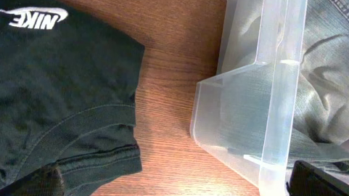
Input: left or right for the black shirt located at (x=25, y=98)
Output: left
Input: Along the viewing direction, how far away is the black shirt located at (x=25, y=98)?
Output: 170 mm
